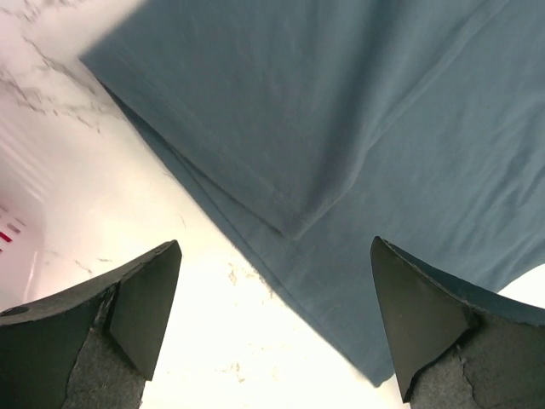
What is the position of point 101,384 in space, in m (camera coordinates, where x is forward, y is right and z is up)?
(0.084, -0.045, -0.046)

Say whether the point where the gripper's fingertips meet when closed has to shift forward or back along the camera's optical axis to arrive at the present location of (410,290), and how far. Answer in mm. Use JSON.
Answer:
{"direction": "back", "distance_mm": 46}

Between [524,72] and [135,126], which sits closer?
[135,126]

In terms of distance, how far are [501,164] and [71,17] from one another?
11.44 inches

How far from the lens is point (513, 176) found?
254mm

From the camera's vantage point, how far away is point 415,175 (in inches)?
9.31

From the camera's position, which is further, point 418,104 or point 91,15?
point 418,104

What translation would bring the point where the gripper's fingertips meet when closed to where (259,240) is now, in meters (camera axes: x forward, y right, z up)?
(0.079, -0.011, -0.005)

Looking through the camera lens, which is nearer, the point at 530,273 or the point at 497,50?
the point at 497,50

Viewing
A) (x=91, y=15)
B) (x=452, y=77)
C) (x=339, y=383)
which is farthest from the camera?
(x=339, y=383)

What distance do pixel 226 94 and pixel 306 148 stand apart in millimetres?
59

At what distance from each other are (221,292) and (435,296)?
175 millimetres

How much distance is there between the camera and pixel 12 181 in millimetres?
182

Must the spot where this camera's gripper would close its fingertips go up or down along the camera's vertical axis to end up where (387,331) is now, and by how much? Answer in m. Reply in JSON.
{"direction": "down", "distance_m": 0.030}

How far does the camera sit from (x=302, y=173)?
0.714ft

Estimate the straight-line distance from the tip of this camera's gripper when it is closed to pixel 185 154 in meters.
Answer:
0.087

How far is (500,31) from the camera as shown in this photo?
0.213 m

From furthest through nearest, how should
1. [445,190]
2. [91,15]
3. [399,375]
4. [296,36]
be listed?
[445,190], [296,36], [91,15], [399,375]

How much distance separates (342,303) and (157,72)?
0.209m

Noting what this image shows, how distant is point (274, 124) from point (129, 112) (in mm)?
82

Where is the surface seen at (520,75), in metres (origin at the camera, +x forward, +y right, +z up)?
(0.227, 0.168, 0.090)

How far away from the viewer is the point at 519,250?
0.280m

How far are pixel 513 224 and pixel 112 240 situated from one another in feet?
0.984

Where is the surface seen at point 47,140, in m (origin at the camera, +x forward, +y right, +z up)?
(0.179, -0.125, 0.036)

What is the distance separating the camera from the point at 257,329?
25.7cm

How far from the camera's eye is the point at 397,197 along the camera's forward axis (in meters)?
0.240

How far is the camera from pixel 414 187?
0.240m
